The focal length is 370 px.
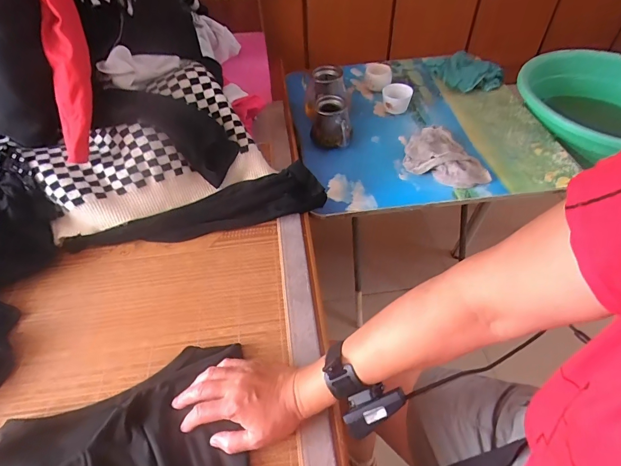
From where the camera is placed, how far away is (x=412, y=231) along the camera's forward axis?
1219mm

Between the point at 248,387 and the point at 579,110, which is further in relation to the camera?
the point at 579,110

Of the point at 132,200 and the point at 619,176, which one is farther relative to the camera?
the point at 132,200

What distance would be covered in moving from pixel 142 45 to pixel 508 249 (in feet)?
2.50

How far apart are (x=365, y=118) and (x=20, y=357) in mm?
789

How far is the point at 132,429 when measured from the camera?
1.395 ft

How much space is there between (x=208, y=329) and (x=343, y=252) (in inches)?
35.34

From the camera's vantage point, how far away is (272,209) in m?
0.65

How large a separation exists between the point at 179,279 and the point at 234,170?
23.0cm

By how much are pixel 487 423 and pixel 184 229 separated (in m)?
0.54

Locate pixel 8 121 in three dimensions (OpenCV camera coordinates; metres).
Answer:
(-0.501, -0.185, 0.610)

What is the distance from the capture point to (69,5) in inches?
22.98

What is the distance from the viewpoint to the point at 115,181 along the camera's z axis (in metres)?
0.64

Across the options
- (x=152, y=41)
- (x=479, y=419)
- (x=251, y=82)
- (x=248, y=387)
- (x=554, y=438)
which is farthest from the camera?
(x=251, y=82)

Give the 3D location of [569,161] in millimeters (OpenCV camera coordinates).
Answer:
(536, -147, 762)

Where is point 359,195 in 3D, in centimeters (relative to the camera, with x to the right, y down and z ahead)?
(9.8, -7.5, 73.7)

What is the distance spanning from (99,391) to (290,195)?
0.40 meters

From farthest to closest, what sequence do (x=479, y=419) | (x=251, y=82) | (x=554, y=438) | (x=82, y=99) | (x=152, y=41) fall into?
1. (x=251, y=82)
2. (x=152, y=41)
3. (x=82, y=99)
4. (x=479, y=419)
5. (x=554, y=438)

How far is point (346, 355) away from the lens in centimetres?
38.6

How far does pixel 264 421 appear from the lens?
0.41m

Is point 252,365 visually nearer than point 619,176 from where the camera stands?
No

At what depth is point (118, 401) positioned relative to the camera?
45.4 centimetres

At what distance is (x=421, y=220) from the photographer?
1.18 m
